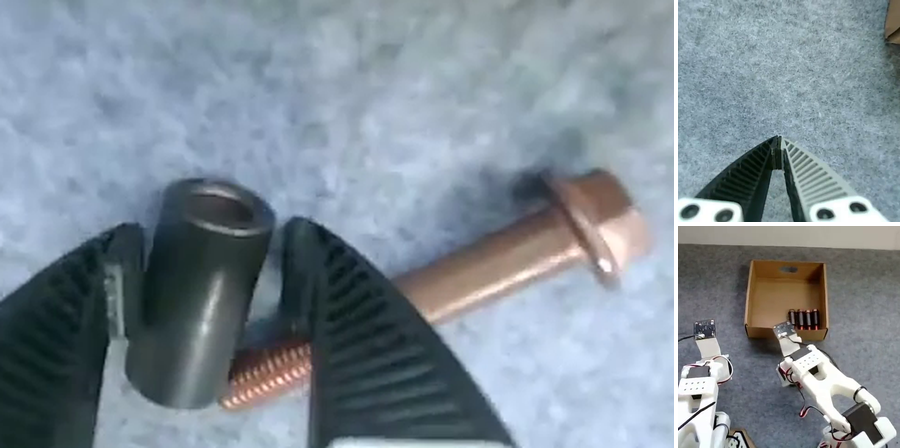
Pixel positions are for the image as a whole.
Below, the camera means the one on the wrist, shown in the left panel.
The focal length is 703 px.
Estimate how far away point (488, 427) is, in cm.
8.3
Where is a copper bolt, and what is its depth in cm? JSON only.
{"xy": [477, 274], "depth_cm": 11.4}
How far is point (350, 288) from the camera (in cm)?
10.4
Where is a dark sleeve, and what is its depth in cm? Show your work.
Location: (193, 302)
Edge pixels: (153, 400), (223, 179)
Apparent size = √((223 − 153)² + (400 − 179)²) = 232 px
Actual size ≈ 3.8 cm
Depth = focal length × actual size ÷ apparent size = 703 × 3.8 ÷ 232 = 11.5 cm
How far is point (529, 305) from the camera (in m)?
0.121
